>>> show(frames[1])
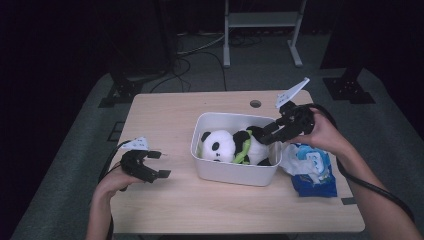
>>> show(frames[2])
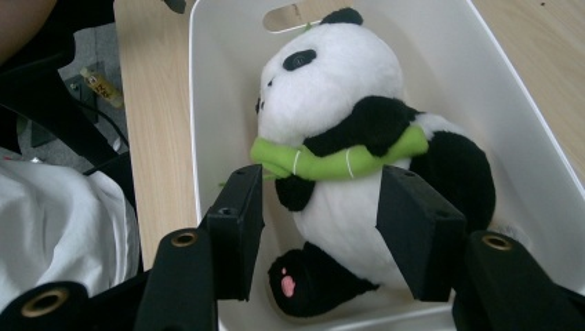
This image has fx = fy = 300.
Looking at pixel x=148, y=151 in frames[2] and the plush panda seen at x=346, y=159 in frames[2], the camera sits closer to the plush panda seen at x=346, y=159 in frames[2].
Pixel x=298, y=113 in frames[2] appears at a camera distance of 0.209m.
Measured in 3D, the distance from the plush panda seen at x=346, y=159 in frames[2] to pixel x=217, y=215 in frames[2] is 0.126m.
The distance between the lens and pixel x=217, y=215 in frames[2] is 0.072m.
